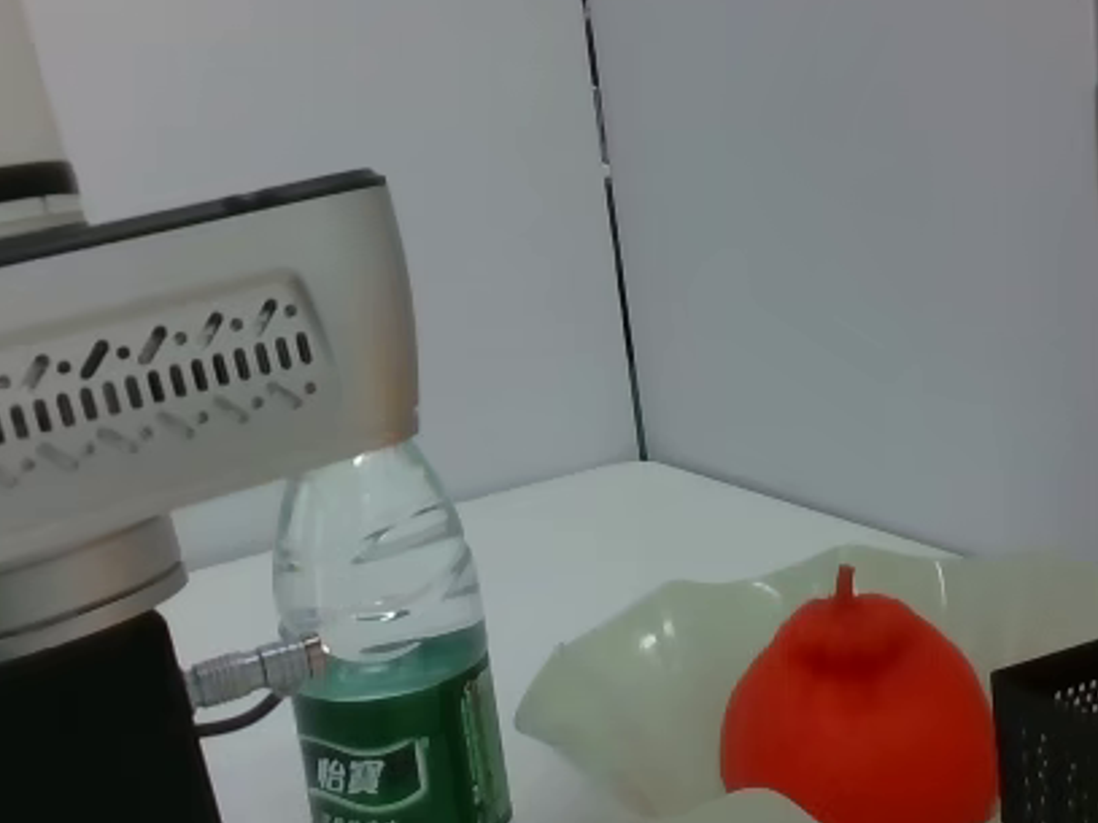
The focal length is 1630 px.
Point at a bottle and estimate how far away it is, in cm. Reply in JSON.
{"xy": [395, 702], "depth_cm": 45.9}
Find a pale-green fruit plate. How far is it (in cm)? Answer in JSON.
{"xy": [635, 686], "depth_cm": 56.0}
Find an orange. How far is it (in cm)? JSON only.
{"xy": [848, 713], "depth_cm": 48.6}
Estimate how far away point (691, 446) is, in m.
0.974
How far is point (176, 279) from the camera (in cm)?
27.0
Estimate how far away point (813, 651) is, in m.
0.499
